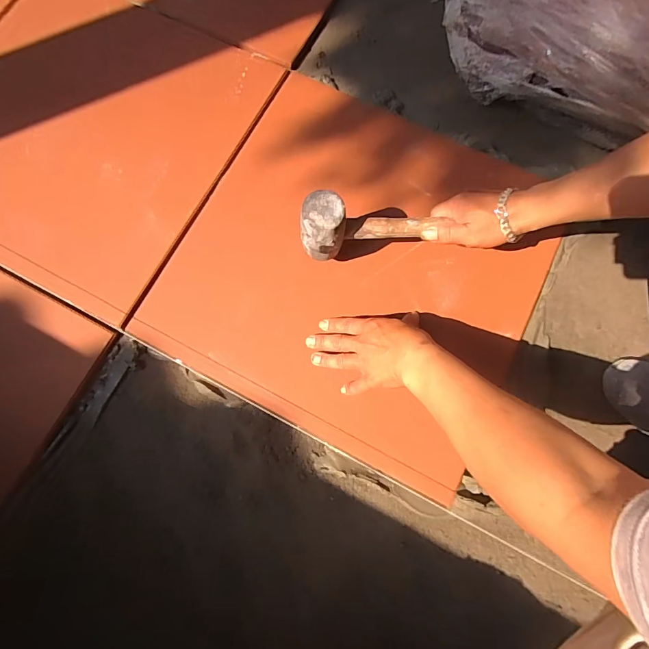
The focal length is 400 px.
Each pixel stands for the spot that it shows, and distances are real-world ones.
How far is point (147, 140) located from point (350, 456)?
0.566 metres

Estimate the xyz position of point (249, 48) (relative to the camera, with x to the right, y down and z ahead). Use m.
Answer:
(-0.129, -0.475, 0.685)

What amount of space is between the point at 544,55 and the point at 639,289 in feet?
1.168

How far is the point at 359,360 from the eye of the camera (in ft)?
1.642

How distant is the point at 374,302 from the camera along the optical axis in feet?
1.869

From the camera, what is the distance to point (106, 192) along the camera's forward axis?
0.615 metres

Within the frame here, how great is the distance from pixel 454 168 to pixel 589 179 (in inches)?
9.41

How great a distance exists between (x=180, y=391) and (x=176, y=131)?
407 millimetres

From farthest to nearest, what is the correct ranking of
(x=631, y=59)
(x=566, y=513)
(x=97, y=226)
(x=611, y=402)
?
(x=97, y=226) → (x=611, y=402) → (x=631, y=59) → (x=566, y=513)

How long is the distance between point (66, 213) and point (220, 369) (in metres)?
0.350

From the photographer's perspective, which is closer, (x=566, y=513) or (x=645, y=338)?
(x=566, y=513)

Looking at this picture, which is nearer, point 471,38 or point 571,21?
point 571,21

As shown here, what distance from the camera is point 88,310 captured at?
22.63 inches

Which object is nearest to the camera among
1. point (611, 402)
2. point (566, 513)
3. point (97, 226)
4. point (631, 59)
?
point (566, 513)

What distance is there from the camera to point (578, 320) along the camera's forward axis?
579mm

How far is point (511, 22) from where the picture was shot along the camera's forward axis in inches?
20.31

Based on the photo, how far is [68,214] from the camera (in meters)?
0.612

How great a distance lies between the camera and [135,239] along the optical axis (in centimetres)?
60.5

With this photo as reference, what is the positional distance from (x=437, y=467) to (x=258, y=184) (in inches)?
18.74

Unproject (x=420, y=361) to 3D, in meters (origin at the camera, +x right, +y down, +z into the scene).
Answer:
(0.100, 0.038, 0.418)

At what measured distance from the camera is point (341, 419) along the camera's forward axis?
1.760 feet

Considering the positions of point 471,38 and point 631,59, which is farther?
point 471,38

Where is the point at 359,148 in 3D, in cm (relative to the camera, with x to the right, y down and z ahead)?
(5.6, -27.9, 63.2)
